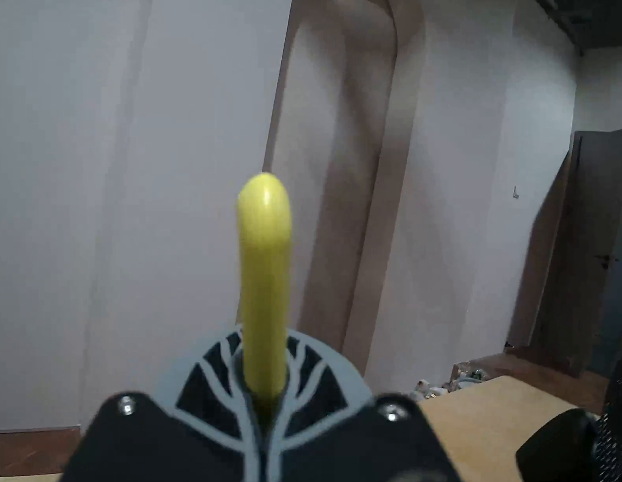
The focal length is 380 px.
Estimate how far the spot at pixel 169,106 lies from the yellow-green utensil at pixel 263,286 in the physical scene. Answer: 122.9cm
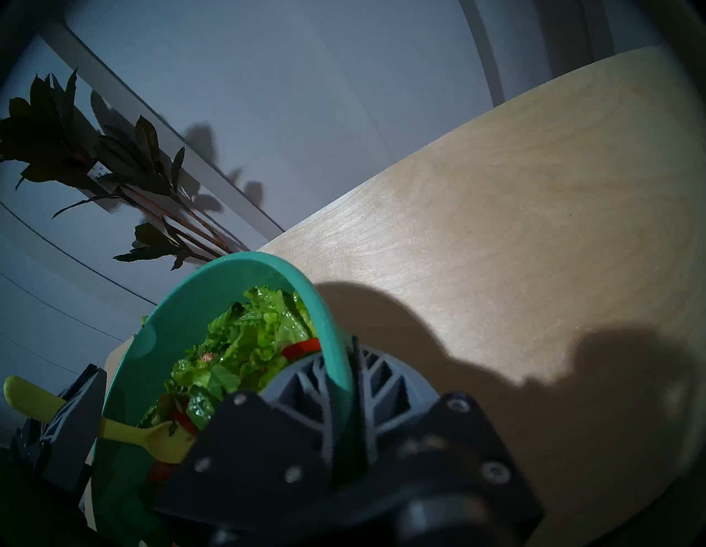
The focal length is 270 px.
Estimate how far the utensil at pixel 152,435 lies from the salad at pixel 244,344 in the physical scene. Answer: 9.4cm
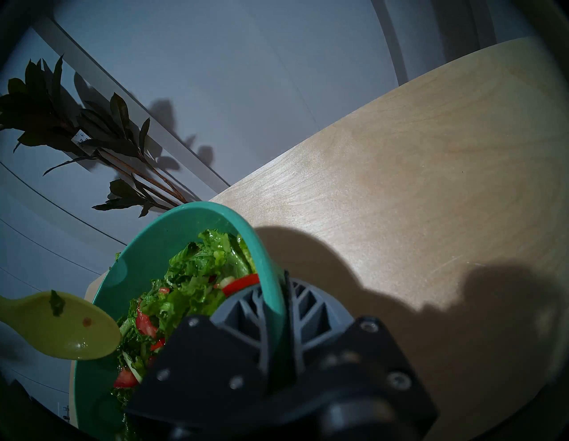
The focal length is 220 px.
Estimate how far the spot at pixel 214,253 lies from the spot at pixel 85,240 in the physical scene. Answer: 230.2cm
